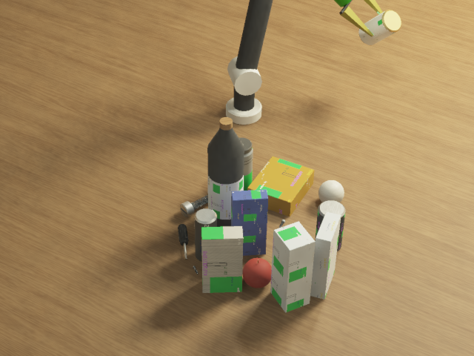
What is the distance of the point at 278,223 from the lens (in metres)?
2.31

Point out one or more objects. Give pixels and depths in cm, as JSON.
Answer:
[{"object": "screwdriver", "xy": [183, 238], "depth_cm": 223.4}]

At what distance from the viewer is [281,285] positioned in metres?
2.05

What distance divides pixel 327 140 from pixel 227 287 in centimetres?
64.9

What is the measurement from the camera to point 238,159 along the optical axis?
2.15 m

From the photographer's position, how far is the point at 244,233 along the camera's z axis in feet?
7.12

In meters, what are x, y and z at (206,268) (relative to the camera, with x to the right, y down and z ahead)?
(-0.070, 0.205, 2.071)

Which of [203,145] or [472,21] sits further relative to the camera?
[472,21]

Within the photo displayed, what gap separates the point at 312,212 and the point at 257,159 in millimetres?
257

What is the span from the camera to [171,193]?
94.30 inches

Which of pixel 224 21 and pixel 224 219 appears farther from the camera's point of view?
pixel 224 21

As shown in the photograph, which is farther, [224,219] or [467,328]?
[224,219]

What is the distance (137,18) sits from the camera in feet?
10.12

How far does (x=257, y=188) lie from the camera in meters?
2.34

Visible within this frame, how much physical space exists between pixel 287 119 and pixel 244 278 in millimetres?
683

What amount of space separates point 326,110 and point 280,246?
31.30 inches

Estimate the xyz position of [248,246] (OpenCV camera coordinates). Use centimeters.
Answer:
(2.8, 16.6, 220.1)

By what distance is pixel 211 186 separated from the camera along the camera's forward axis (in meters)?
2.21
